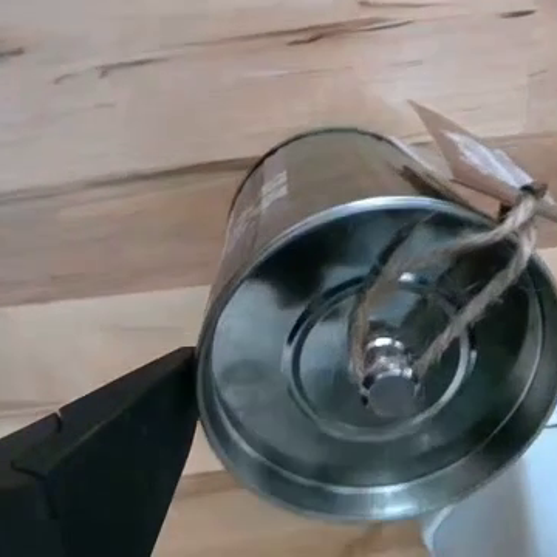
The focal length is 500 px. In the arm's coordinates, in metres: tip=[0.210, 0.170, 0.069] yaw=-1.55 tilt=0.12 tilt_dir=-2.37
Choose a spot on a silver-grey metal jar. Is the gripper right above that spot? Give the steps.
Silver-grey metal jar: pixel (348, 463)
Spot straight below the gripper: (389, 365)
Error right in the image: about -0.009 m
Error up in the image: about -0.018 m
Image right, in the arm's axes = (cos(yaw), sin(yaw)) = (cos(-1.55), sin(-1.55)) = (0.021, -1.000)
Image up, in the arm's axes = (-sin(yaw), cos(yaw)) = (1.000, 0.021)
Move = error right * image right + error up * image up = -0.009 * (0.021, -1.000) + (-0.018) * (1.000, 0.021) = (-0.018, 0.009) m
Goal = tip + move = (0.210, 0.170) + (-0.018, 0.009) = (0.192, 0.179) m
Distance to move = sqrt((-0.018)^2 + 0.009^2) = 0.02012 m
Lined up (within 0.02 m)? 0.02012 >= 0.02, so no
